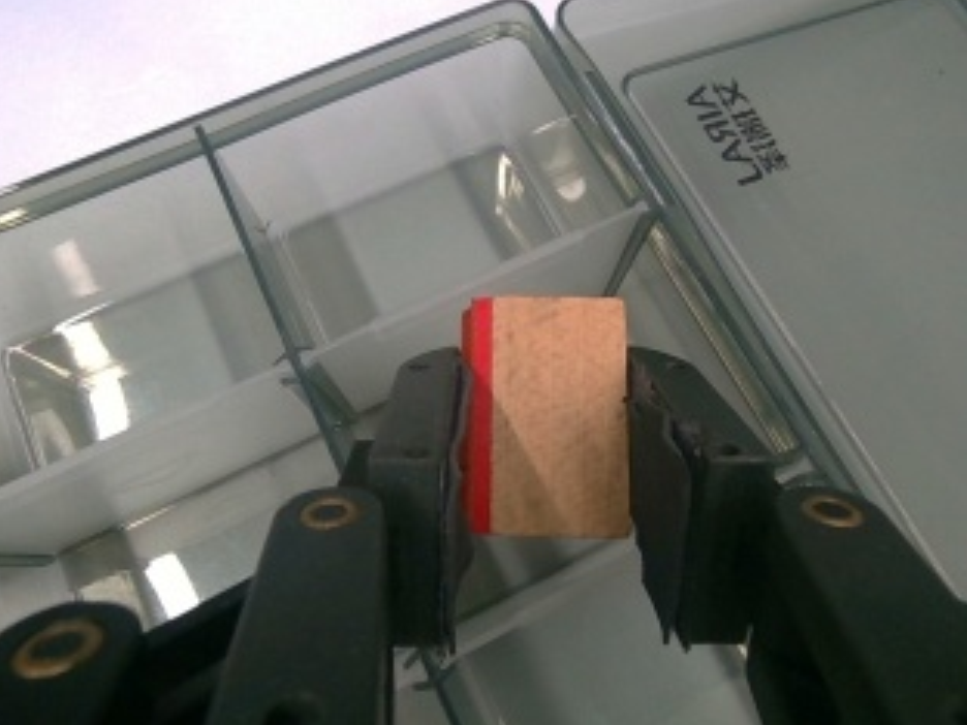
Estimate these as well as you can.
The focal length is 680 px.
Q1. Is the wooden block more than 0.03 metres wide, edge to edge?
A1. No

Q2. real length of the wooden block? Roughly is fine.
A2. Around 0.03 metres, longest side.

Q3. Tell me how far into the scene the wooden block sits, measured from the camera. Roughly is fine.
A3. Looks like 0.08 metres.

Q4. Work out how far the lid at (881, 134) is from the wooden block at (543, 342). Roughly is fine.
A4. Roughly 0.13 metres in a straight line.

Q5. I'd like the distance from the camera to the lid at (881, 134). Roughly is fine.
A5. The camera is 0.16 metres from the lid at (881, 134).

